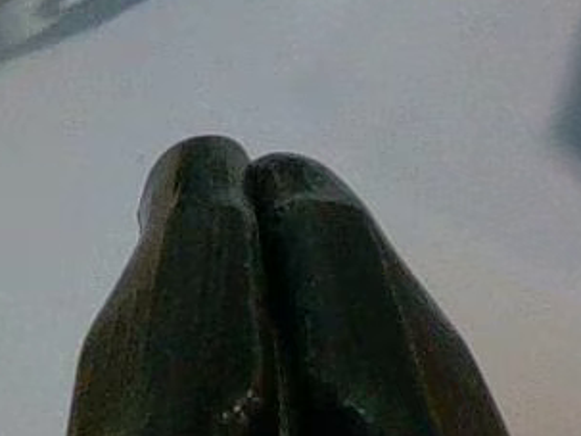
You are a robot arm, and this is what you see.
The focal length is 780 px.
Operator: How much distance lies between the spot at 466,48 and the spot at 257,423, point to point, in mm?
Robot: 159 mm.
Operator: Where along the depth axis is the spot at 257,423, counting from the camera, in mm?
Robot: 62 mm.
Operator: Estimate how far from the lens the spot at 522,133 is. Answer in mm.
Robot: 178 mm.
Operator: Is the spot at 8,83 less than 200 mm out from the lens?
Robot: No.
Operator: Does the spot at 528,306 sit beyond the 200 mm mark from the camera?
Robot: No.
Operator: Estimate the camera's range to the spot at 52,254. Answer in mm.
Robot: 205 mm.
